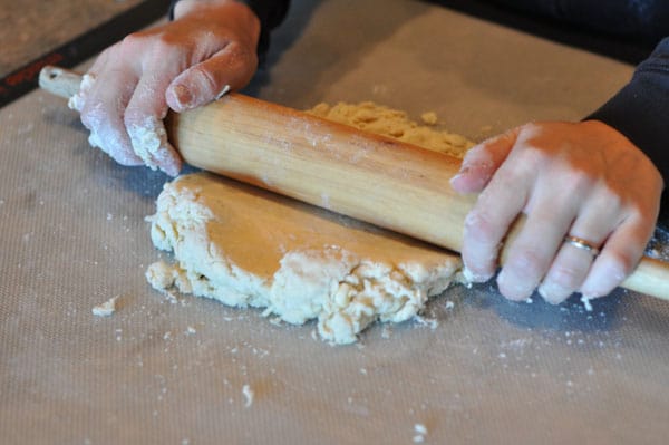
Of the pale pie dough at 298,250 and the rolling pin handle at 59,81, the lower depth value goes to the pale pie dough.
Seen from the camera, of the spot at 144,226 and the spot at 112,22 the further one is the spot at 112,22.
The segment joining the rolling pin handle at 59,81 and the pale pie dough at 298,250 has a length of 19.5 cm.
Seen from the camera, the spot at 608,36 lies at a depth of 72.5 cm.
